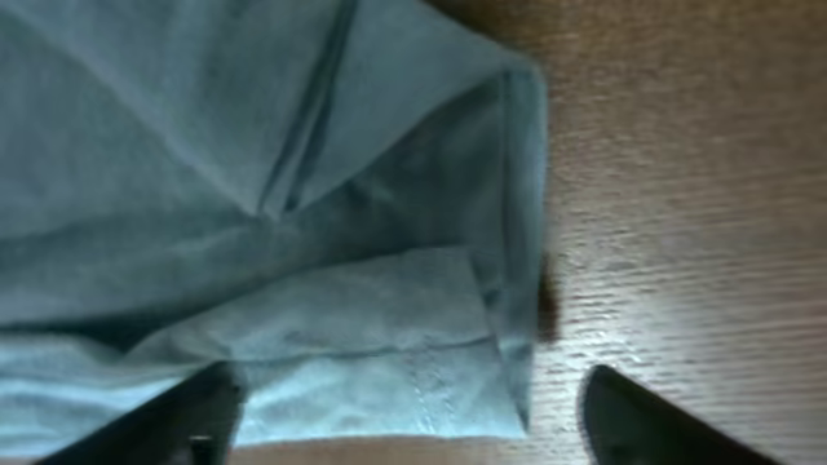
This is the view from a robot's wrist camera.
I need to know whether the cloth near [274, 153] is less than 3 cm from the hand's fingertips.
No
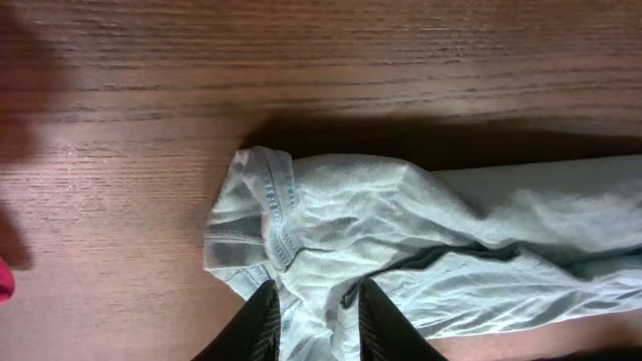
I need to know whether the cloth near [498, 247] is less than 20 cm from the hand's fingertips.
Yes
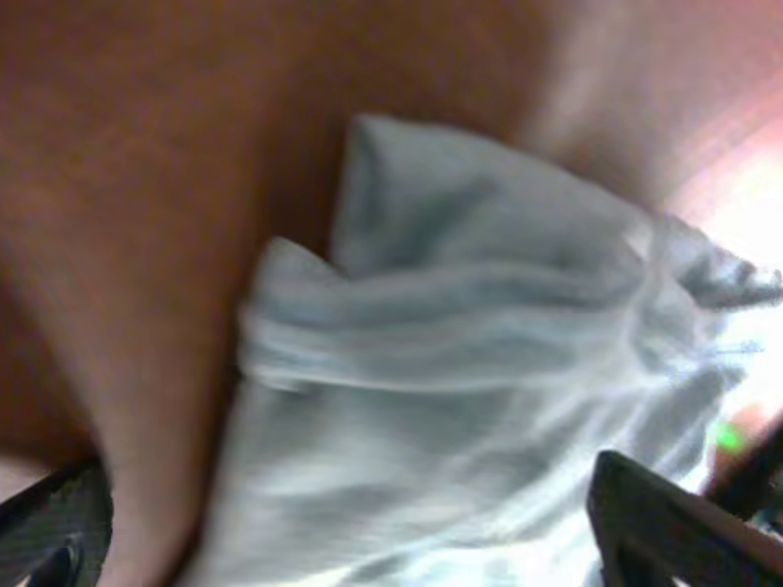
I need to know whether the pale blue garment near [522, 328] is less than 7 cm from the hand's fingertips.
Yes
